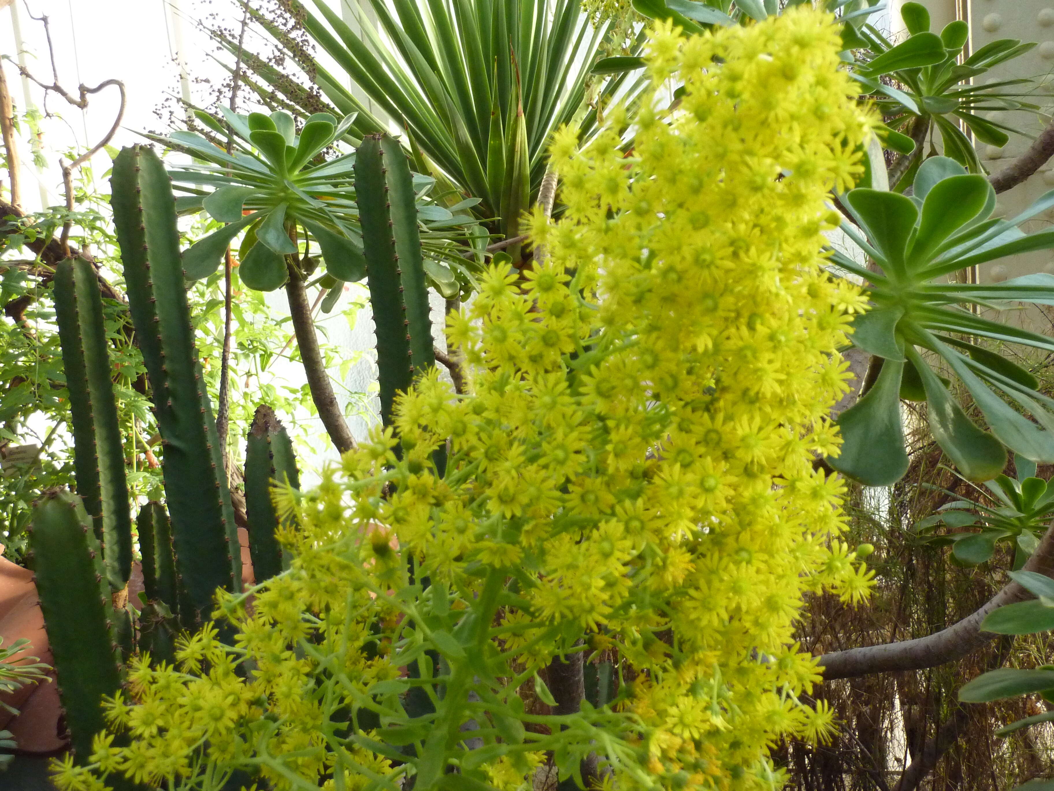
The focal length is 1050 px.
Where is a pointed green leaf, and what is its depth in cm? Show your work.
Position in the image: (957, 430)
Edge pixels: (907, 350), (989, 479)
Span in the image = √((989 − 907)² + (479 − 350)²) = 153 px
Physical span ≈ 12.1 cm
Distance = focal length × physical span ÷ span in the image = 1050 × 12.1 ÷ 153 = 83.0 cm
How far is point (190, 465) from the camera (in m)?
0.881
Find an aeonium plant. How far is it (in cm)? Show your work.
Position in the image: (294, 203)
Edge pixels: (152, 136), (468, 263)
Span in the image = √((468 − 152)² + (263 − 136)²) = 341 px
Physical span ≈ 36.5 cm
Distance = focal length × physical span ÷ span in the image = 1050 × 36.5 ÷ 341 = 112.4 cm
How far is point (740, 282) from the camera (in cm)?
54.8
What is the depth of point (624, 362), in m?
0.564
